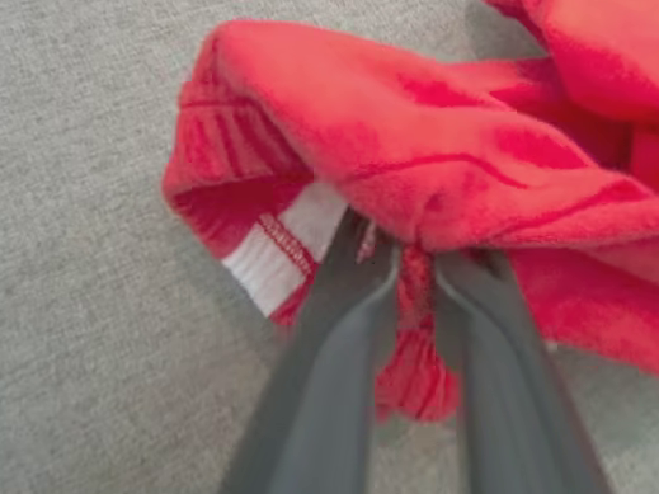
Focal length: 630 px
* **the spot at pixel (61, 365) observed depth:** 16.0 cm.
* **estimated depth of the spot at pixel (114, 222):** 17.1 cm.
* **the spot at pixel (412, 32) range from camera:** 20.7 cm.
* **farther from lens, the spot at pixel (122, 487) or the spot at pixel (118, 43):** The spot at pixel (118, 43).
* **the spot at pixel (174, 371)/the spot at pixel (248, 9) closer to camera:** The spot at pixel (174, 371).
